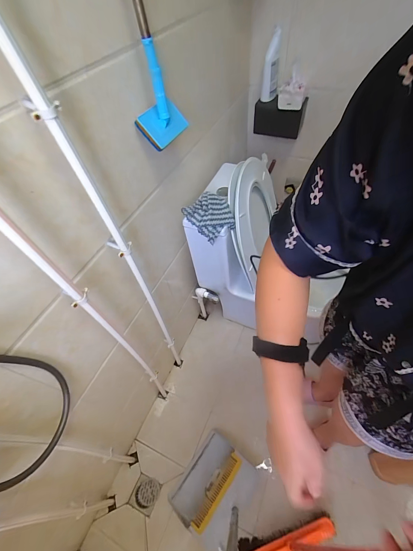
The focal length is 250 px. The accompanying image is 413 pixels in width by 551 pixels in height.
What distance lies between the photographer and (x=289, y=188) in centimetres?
137.1

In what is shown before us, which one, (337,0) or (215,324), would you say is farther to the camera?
(215,324)

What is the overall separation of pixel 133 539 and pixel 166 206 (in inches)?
47.71

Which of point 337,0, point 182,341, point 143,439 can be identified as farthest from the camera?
point 182,341

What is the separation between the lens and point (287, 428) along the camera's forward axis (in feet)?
1.005

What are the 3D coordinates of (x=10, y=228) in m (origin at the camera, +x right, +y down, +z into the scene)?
(-0.278, -0.067, 0.362)

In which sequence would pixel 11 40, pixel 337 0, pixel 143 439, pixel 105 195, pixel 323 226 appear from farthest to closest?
1. pixel 143 439
2. pixel 337 0
3. pixel 105 195
4. pixel 11 40
5. pixel 323 226

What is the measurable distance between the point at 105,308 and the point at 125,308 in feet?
0.261

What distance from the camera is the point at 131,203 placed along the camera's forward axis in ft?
2.101

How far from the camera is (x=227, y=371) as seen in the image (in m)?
1.232

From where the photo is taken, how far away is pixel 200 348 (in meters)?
1.323

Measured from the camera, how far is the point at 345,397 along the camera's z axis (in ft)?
1.981

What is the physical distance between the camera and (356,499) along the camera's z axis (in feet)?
3.024

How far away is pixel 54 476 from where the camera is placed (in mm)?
713

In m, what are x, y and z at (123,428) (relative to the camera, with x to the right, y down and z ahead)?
(-0.340, 0.630, 1.050)

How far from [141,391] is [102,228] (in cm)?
74.8

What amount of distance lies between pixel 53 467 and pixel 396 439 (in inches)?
33.77

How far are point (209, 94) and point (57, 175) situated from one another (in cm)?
74.1

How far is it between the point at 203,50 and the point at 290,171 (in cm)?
71.9

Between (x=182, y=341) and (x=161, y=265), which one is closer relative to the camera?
(x=161, y=265)

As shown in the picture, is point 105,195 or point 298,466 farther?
point 105,195

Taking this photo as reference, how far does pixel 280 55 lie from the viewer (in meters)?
0.897

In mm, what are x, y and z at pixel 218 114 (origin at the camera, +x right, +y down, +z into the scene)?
(51, -672, 1041)
